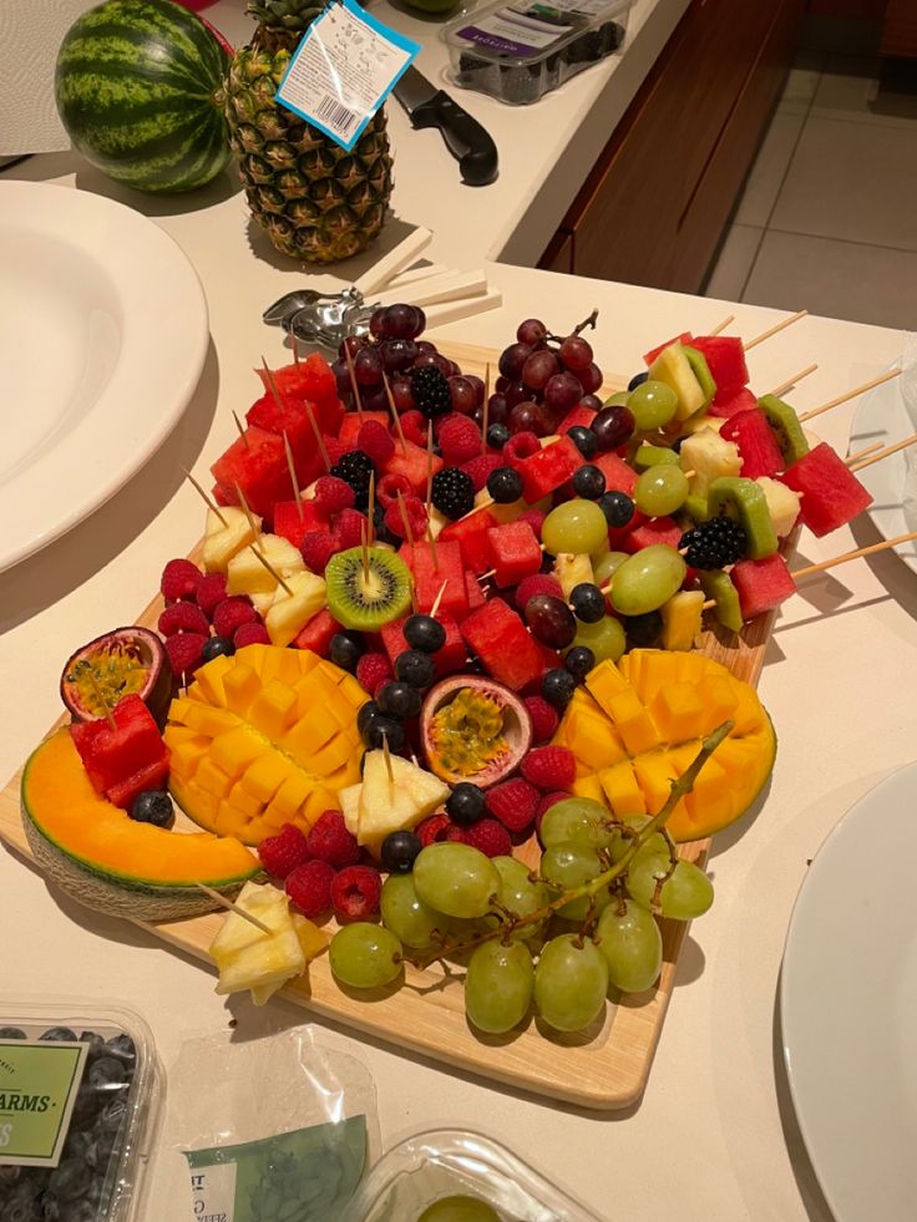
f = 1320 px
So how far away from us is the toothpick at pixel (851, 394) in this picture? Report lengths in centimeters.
around 83.7 cm
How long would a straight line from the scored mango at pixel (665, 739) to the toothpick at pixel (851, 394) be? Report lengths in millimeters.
around 292 mm
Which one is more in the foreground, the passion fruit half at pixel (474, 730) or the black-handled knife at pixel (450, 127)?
the passion fruit half
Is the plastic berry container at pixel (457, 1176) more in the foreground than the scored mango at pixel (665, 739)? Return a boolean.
true
